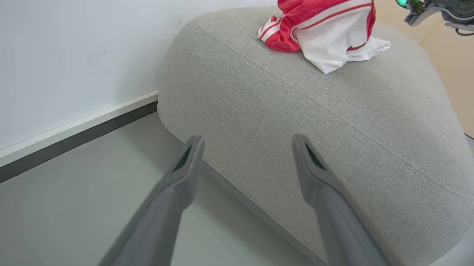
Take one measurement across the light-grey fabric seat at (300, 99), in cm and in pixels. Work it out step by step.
Actual size ≈ 50.5 cm
Edges: (201, 15), (463, 236)
Size in pixels = √((463 - 201)² + (236 - 15)²) = 343 px
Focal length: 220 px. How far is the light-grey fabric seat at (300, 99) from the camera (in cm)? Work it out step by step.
Depth = focal length · actual size / size in pixels = 220 · 50.5 / 343 = 32.4 cm
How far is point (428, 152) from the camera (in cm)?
27.8
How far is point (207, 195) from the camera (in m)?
0.51
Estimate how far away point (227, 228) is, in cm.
46.7
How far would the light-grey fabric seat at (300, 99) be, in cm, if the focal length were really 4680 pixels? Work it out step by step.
Depth = focal length · actual size / size in pixels = 4680 · 50.5 / 343 = 689.0 cm
